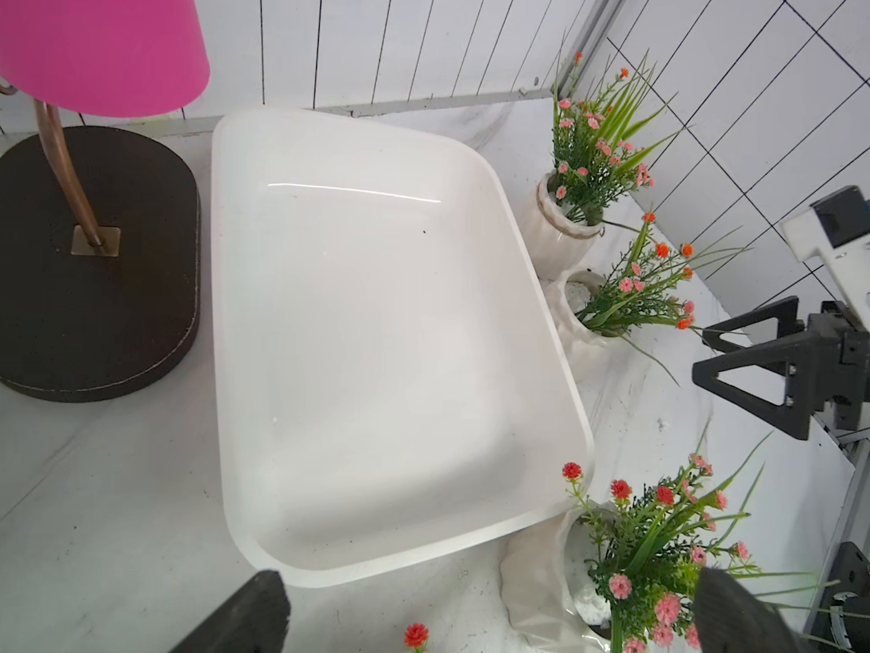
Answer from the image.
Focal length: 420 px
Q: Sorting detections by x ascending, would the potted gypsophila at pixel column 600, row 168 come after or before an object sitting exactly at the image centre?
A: after
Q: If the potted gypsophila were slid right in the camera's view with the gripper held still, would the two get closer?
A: no
